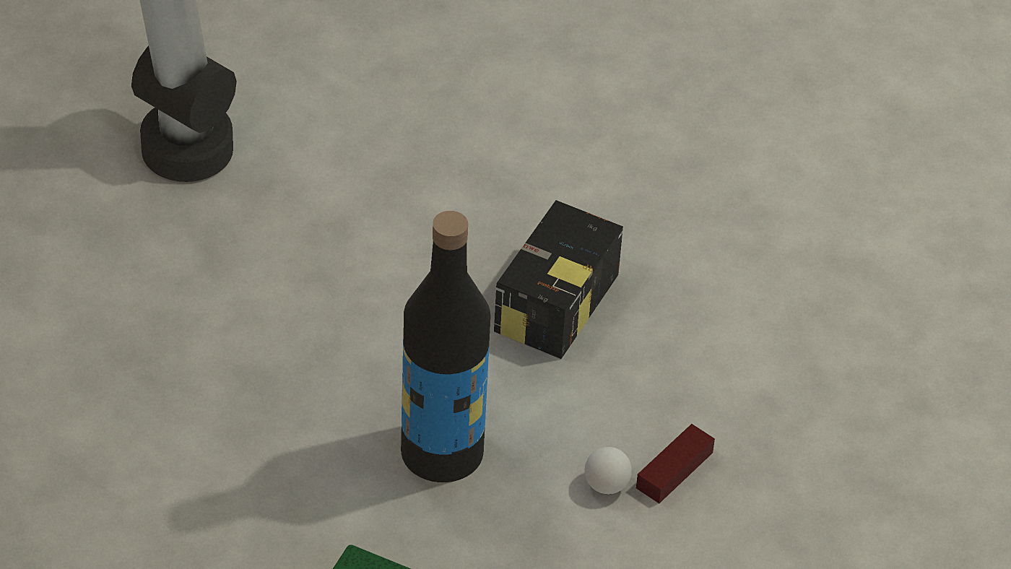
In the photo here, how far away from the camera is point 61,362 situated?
293.0cm

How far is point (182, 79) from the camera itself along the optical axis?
3009 mm

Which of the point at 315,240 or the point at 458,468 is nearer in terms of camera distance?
the point at 458,468

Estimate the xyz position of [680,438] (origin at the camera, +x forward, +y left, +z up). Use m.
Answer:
(2.868, -0.160, -0.141)

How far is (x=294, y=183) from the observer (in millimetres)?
3099

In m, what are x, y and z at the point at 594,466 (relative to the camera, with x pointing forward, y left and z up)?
(2.822, -0.080, -0.163)

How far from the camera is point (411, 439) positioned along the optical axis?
9.263ft

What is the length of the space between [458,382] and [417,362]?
0.040m

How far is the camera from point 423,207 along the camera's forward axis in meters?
3.083

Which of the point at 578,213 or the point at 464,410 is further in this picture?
the point at 578,213

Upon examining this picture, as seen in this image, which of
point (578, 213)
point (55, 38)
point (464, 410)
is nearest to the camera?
point (464, 410)

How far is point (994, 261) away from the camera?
306.4 centimetres

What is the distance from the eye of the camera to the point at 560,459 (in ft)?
9.425

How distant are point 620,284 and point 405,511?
0.350 metres

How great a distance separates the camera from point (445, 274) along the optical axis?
2678 millimetres

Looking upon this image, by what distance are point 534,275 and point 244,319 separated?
281mm

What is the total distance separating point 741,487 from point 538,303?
255 mm
